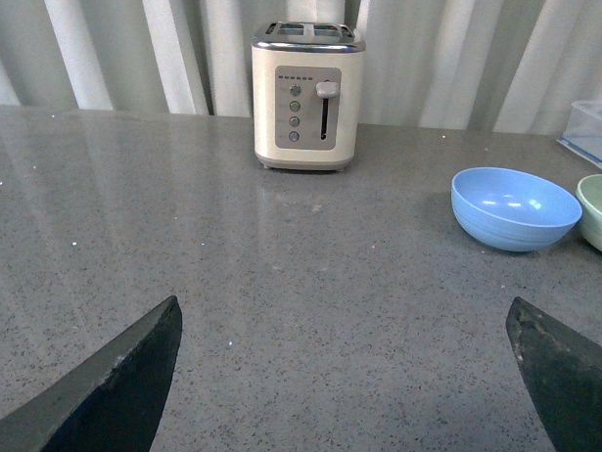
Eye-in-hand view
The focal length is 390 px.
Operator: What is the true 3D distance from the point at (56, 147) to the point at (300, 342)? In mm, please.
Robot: 569
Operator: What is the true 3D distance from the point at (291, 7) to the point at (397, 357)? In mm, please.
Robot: 634
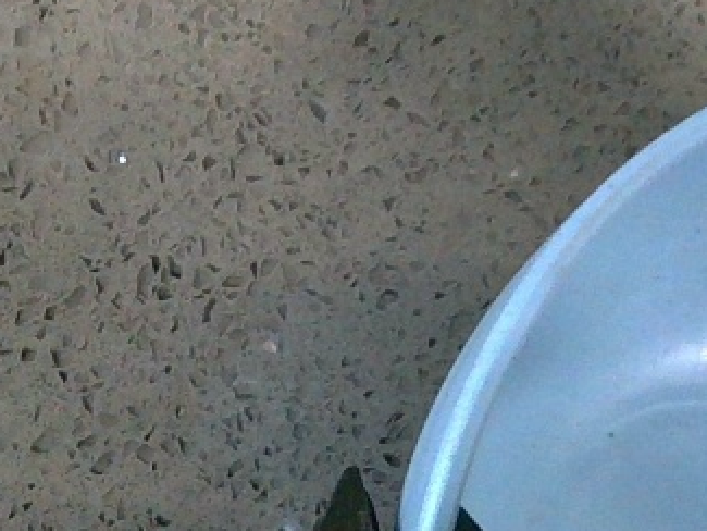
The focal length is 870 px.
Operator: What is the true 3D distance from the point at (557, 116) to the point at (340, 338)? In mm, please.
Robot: 60
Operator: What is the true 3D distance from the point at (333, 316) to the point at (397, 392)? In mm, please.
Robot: 16
